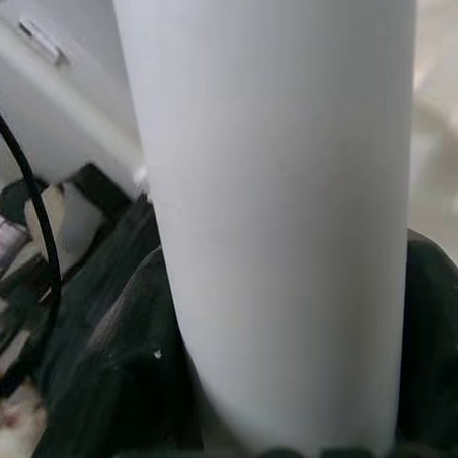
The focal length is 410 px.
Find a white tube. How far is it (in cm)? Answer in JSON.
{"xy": [271, 78], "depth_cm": 5.0}
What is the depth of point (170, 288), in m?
0.07
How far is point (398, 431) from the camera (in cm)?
6.5
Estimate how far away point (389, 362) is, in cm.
6.0
